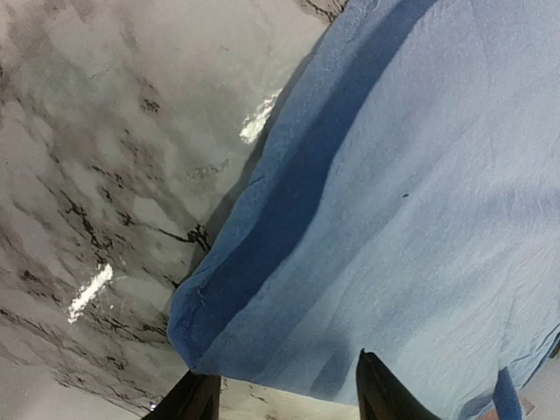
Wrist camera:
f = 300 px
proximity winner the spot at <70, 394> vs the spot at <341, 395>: The spot at <70, 394>.
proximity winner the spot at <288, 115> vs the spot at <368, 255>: The spot at <288, 115>.
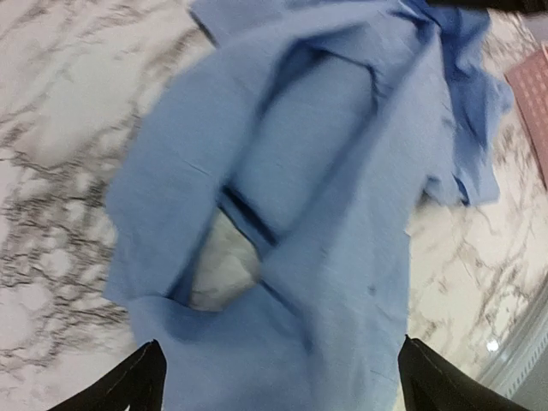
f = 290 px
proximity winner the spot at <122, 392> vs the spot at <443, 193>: The spot at <122, 392>.
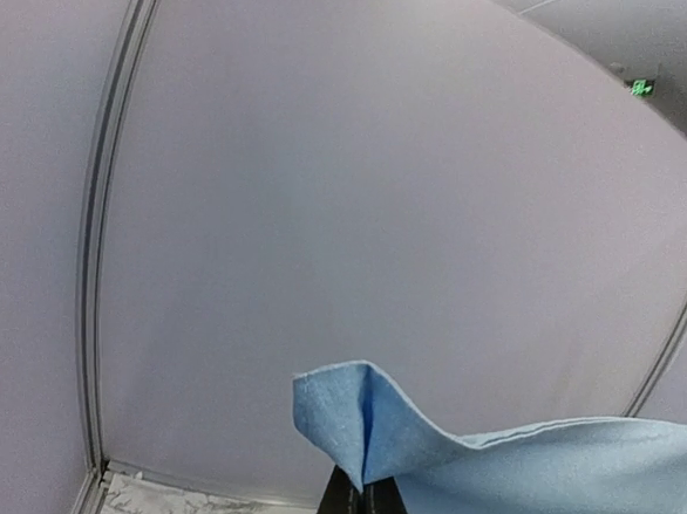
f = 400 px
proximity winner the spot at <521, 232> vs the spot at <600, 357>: The spot at <521, 232>.
